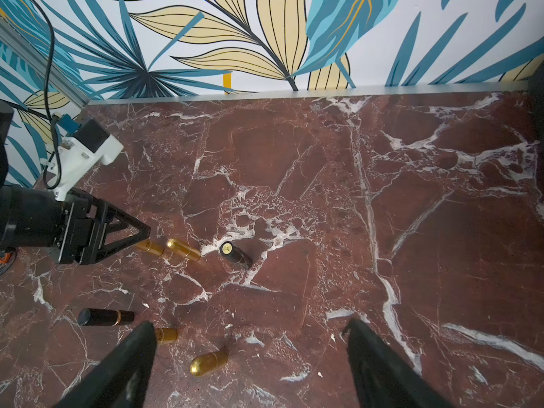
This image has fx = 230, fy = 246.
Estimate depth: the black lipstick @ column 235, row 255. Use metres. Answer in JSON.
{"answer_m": 0.279}
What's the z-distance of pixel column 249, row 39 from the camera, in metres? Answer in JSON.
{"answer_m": 0.416}
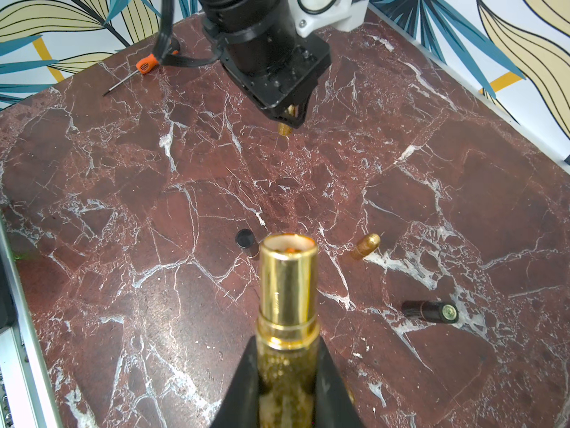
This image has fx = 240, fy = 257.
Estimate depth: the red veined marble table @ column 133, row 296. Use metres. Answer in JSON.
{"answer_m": 0.310}
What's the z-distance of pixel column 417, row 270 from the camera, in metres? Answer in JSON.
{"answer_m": 0.313}
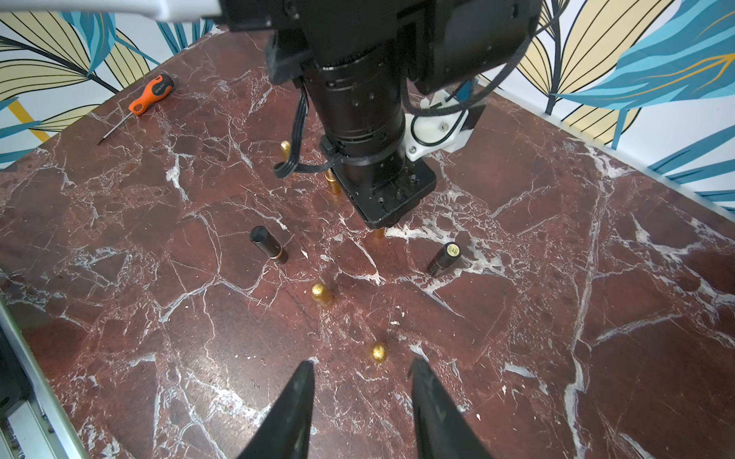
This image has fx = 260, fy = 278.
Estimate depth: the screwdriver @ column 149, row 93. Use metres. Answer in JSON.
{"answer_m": 0.444}
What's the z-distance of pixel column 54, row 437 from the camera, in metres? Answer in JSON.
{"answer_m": 0.281}
